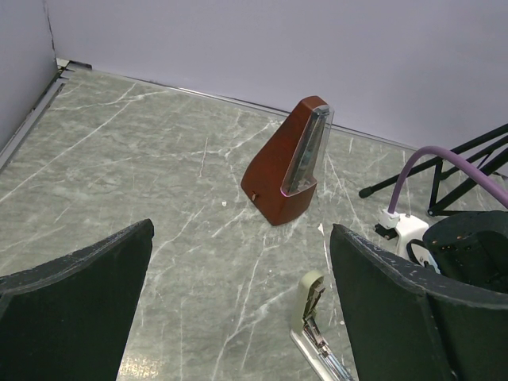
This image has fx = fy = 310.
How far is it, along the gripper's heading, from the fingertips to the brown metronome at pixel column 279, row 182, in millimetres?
approximately 235 millimetres
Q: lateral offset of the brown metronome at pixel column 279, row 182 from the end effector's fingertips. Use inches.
1.7 inches right
